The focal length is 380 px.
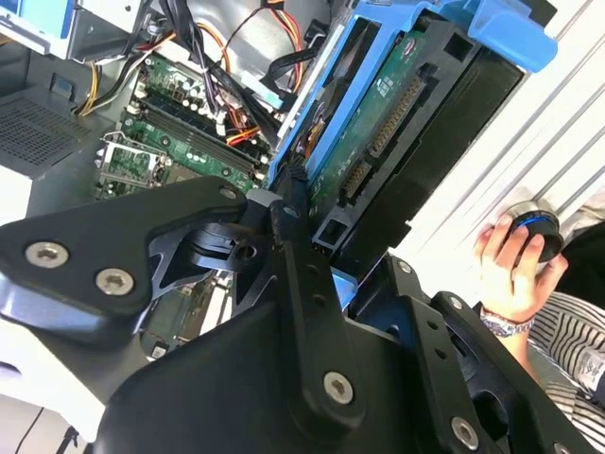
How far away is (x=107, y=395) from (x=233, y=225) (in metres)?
0.058

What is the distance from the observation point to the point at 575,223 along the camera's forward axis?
2.397ft

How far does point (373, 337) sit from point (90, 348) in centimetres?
5.9

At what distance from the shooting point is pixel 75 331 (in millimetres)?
61

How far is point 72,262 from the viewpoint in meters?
0.064

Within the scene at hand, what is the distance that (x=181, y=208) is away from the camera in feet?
0.306

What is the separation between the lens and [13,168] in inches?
11.63

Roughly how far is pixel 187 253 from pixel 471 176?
42.9 centimetres

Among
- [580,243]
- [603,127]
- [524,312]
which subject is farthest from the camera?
[580,243]

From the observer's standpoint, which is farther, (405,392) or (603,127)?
(603,127)

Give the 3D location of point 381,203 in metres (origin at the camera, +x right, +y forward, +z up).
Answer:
(0.025, 0.115, 0.007)

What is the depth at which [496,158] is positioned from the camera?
0.442 meters

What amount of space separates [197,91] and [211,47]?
0.151 ft

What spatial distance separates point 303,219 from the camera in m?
0.121

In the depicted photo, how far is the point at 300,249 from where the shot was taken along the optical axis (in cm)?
9.7

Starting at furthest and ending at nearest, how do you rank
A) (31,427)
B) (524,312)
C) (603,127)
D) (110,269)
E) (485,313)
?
1. (31,427)
2. (485,313)
3. (524,312)
4. (603,127)
5. (110,269)

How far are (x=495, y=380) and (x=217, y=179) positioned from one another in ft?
0.307

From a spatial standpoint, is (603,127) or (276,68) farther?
(603,127)

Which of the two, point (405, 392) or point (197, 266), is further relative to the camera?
point (197, 266)

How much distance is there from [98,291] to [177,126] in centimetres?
36.3

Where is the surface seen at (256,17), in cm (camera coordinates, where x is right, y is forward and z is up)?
(-4.4, 37.1, 20.7)

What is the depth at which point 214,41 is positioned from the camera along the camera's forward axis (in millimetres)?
378

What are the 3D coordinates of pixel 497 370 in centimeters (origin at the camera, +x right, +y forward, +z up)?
(5.0, 9.5, -3.7)
